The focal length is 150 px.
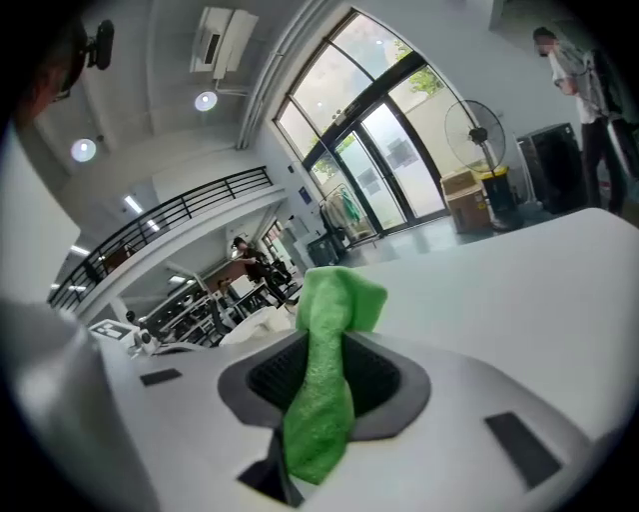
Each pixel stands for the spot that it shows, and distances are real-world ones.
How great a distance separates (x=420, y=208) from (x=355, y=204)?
1367 mm

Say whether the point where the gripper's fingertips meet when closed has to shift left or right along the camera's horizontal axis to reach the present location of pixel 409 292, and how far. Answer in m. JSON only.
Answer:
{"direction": "right", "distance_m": 0.213}

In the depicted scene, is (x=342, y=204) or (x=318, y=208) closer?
(x=342, y=204)

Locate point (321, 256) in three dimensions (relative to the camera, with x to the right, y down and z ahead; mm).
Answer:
(-100, 43, 3964)

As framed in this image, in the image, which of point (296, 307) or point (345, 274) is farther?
point (296, 307)

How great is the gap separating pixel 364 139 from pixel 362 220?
1.795 meters

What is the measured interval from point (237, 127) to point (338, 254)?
5.572 meters

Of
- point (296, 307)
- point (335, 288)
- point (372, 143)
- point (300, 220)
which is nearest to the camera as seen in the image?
point (335, 288)

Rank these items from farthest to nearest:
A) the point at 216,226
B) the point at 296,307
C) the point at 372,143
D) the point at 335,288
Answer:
the point at 216,226
the point at 372,143
the point at 296,307
the point at 335,288

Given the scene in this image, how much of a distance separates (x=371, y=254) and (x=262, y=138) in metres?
4.615

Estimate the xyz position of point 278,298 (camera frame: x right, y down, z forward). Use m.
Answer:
(-0.829, 0.758, 2.491)

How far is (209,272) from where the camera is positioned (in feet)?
18.250

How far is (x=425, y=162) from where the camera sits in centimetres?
207.5

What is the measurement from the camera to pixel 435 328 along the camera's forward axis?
21.2cm

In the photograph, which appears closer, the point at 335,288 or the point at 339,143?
the point at 335,288

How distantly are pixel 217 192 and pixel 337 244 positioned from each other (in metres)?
3.644

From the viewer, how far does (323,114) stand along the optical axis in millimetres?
2621

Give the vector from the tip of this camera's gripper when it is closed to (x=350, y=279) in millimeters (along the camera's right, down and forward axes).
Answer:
(26, -34, 7)

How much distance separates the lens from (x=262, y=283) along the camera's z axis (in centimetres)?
224.8

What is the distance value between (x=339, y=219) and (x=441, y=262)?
9.803 feet

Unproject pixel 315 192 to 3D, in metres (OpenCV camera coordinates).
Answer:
(-0.282, -1.627, 3.748)

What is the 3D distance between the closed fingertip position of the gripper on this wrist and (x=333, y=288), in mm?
31

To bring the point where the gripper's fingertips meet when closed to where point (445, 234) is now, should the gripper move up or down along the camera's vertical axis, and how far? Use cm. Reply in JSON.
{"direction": "up", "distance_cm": 36.2}

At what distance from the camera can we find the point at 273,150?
146.38 inches

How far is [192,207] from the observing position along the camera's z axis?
9.906ft

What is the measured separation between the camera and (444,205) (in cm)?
225.9

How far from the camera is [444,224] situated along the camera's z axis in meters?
2.169
